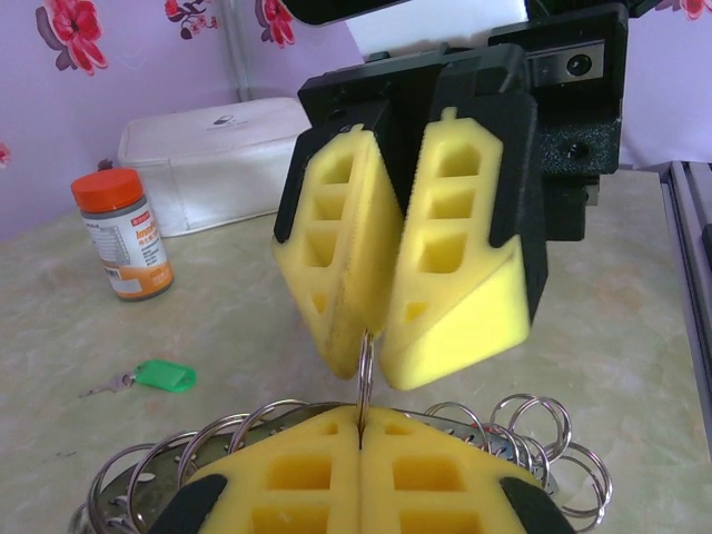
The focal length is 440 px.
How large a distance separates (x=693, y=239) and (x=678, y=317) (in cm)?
13.8

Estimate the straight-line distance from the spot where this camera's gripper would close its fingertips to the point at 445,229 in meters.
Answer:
0.042

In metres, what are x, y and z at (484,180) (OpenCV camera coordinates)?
(0.029, -0.019, 0.097)

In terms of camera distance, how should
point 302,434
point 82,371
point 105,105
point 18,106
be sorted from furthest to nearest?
1. point 105,105
2. point 18,106
3. point 82,371
4. point 302,434

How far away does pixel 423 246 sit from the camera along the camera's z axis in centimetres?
9.9

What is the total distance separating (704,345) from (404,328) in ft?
1.048

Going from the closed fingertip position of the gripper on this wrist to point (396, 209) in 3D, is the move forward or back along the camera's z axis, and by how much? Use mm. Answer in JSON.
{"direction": "forward", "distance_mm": 37}

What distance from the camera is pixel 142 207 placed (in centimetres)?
36.6

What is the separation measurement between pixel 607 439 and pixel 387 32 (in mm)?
240

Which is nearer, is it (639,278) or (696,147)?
(639,278)

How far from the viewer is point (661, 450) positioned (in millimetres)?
236

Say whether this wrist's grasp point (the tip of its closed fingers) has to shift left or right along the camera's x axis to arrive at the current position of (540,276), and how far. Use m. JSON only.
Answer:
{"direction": "right", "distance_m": 0.047}

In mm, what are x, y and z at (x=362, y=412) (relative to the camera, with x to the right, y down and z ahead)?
(1, 28, 84)

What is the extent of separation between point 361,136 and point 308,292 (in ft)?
0.149

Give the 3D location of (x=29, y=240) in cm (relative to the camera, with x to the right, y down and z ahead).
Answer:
(-39.4, -3.1, 52.2)

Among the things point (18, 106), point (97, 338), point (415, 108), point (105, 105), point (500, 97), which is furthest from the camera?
point (105, 105)

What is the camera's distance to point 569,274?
1.265ft

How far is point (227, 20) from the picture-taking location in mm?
789

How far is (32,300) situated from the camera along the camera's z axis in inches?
15.98

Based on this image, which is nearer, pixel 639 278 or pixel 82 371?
pixel 82 371

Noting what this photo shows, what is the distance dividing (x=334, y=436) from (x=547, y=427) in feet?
0.723

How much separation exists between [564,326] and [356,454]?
30.1 centimetres

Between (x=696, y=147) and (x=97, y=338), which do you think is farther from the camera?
(x=696, y=147)

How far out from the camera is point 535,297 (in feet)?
0.364

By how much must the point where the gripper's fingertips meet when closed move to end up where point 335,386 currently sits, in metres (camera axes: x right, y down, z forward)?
(-0.015, 0.050, 0.197)

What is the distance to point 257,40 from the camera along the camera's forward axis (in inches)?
31.58

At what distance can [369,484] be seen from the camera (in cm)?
6.2
